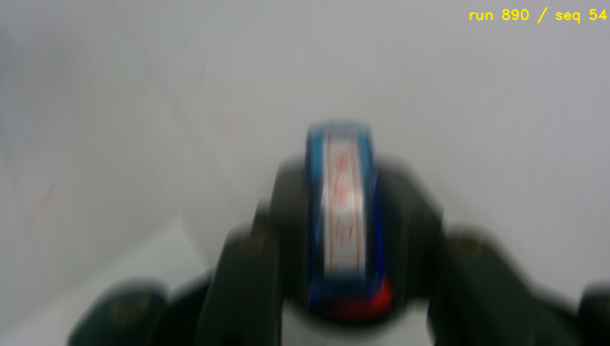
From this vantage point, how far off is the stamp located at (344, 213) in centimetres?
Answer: 8.3 centimeters.
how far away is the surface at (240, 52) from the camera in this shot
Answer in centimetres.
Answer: 20.5 centimeters.
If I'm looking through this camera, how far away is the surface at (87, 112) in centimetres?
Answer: 19.5 centimeters.
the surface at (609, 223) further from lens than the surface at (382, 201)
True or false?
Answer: True.
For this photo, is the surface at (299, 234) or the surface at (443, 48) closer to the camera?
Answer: The surface at (299, 234).
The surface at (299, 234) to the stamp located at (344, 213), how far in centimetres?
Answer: 1.4 centimeters.
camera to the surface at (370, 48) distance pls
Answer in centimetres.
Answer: 19.7 centimeters.
